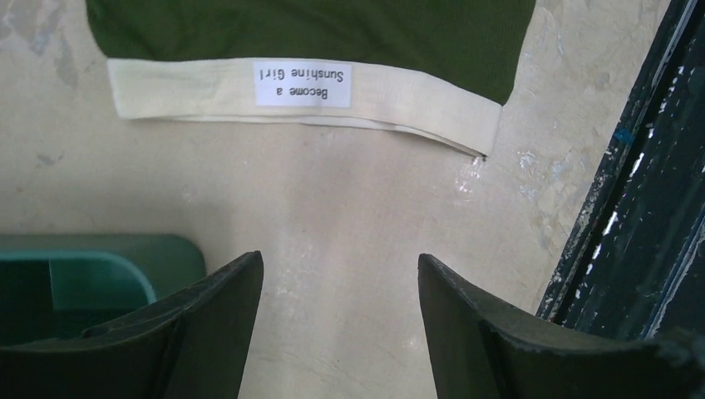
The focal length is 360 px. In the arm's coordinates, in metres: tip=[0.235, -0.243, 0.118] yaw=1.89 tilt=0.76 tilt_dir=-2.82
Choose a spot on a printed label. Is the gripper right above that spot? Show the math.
Printed label: pixel (294, 83)
Going straight down, the gripper lands at: (347, 222)
Offset right in the picture ≈ -0.036 m
Offset up in the picture ≈ 0.096 m
Picture right, in the arm's axes = (cos(yaw), sin(yaw)) = (cos(1.89), sin(1.89)) = (-0.314, 0.949)
Picture up, in the arm's axes = (-sin(yaw), cos(yaw)) = (-0.949, -0.314)
Move = offset right × picture right + offset up × picture up = -0.036 × (-0.314, 0.949) + 0.096 × (-0.949, -0.314) = (-0.080, -0.064) m
Goal = tip + move = (0.235, -0.243) + (-0.080, -0.064) = (0.155, -0.307) m
Length of the move = √((-0.080)² + (-0.064)²) = 0.102 m
Lined up (within 0.02 m)? 0.102 ≥ 0.02, so no
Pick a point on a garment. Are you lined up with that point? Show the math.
Garment: pixel (421, 54)
Going straight down, the gripper lands at: (347, 222)
Offset right in the picture ≈ 0.050 m
Offset up in the picture ≈ 0.115 m
Picture right, in the arm's axes = (cos(yaw), sin(yaw)) = (cos(1.89), sin(1.89)) = (-0.314, 0.949)
Picture up, in the arm's axes = (-sin(yaw), cos(yaw)) = (-0.949, -0.314)
Move = offset right × picture right + offset up × picture up = 0.050 × (-0.314, 0.949) + 0.115 × (-0.949, -0.314) = (-0.125, 0.011) m
Goal = tip + move = (0.235, -0.243) + (-0.125, 0.011) = (0.110, -0.232) m
Length of the move = √((-0.125)² + 0.011²) = 0.125 m
Lined up (within 0.02 m)? 0.125 ≥ 0.02, so no
